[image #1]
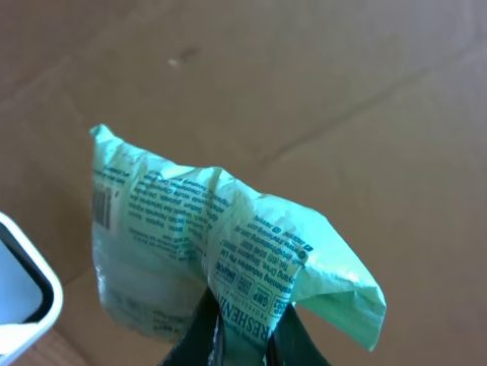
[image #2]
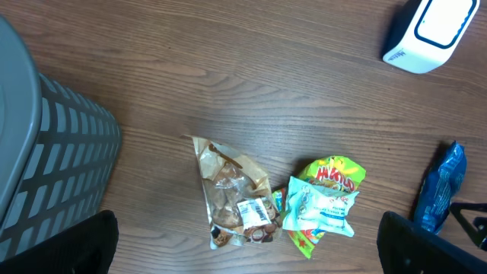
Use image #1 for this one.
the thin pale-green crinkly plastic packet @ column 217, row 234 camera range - 0.084 metres
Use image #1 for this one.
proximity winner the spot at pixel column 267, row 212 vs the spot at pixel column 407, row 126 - the spot at pixel column 267, row 212
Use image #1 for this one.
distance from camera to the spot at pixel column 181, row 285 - 0.095 metres
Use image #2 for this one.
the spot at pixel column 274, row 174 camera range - 0.436 metres
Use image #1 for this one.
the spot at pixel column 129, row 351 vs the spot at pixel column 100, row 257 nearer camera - the spot at pixel column 100, row 257
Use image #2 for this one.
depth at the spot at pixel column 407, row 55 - 0.414 metres
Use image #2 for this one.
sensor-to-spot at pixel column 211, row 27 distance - 0.432 metres
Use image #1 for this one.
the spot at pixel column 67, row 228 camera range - 0.280 metres
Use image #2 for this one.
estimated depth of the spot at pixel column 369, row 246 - 0.450 metres
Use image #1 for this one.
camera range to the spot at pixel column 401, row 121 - 0.247 metres
